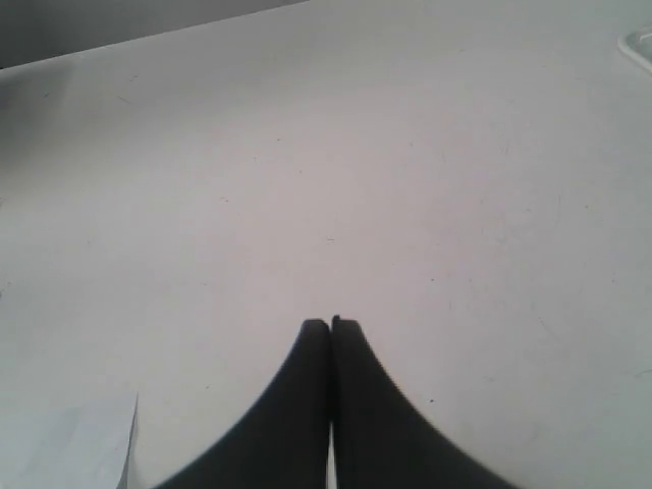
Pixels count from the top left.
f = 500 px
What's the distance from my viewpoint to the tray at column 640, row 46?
0.476 m

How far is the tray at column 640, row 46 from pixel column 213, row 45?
0.455 m

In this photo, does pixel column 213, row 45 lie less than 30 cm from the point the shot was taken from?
nope

